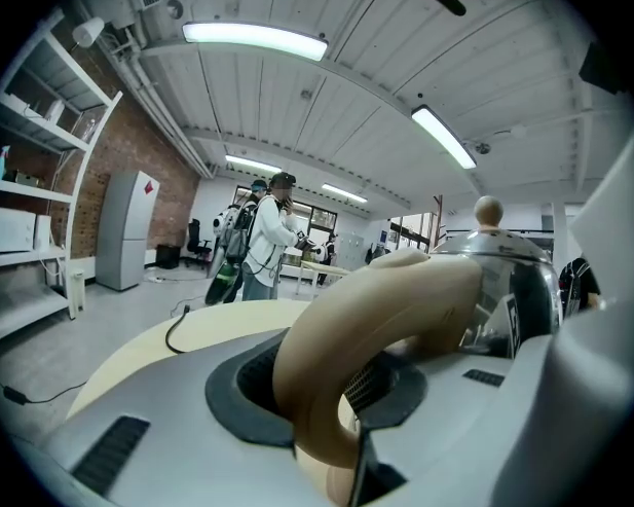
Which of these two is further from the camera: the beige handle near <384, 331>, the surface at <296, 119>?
surface at <296, 119>
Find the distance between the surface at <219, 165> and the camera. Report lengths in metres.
3.675
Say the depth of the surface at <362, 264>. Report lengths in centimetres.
531.9
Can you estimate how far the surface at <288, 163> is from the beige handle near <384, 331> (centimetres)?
399.4
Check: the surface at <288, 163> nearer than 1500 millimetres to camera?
no
